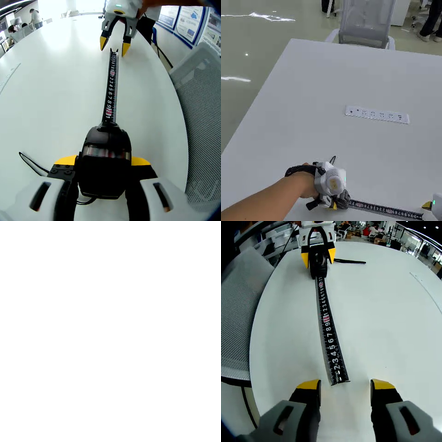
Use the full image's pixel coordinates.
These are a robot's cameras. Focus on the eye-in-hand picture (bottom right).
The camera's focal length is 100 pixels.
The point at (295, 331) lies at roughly 16.5 centimeters from the camera.
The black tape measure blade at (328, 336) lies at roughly 15.1 centimeters from the camera.
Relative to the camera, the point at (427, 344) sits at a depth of 13.3 centimeters.
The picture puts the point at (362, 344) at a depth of 14.7 centimeters.
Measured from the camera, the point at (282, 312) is 18.7 centimeters away.
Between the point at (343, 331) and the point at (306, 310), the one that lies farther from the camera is the point at (306, 310).
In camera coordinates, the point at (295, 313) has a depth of 18.2 centimeters.
